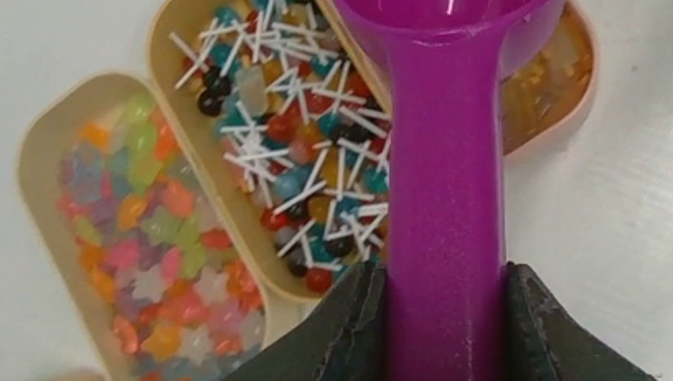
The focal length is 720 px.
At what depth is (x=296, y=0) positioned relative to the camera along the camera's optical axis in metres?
0.402

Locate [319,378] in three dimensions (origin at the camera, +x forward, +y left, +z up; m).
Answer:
(0.087, 0.002, -0.023)

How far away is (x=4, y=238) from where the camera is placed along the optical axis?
0.489 m

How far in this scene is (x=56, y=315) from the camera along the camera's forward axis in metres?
0.468

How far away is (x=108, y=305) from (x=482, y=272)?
0.330m

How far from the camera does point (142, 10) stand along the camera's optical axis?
0.468m

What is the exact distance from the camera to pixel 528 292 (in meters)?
0.118

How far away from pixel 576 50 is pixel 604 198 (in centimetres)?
7.7

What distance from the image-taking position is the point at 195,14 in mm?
416

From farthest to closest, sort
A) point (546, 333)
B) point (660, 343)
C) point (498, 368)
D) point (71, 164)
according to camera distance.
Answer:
1. point (71, 164)
2. point (660, 343)
3. point (498, 368)
4. point (546, 333)

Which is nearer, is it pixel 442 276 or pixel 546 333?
pixel 546 333

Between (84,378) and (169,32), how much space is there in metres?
0.206

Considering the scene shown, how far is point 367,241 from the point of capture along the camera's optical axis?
1.225 ft

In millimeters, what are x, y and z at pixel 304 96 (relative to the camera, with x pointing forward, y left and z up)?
(397, 16, 51)

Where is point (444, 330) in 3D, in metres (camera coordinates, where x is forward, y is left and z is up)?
(0.125, -0.019, -0.025)

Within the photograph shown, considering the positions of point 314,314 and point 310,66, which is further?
point 310,66

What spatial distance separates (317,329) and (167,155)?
1.087 ft

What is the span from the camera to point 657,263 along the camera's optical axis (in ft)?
1.108

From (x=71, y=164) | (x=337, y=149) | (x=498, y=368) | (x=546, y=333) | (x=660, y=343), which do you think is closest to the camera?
(x=546, y=333)

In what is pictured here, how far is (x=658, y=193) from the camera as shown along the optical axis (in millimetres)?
340

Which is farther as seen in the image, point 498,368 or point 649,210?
point 649,210

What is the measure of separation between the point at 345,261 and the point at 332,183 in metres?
0.041

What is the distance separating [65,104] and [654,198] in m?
0.329
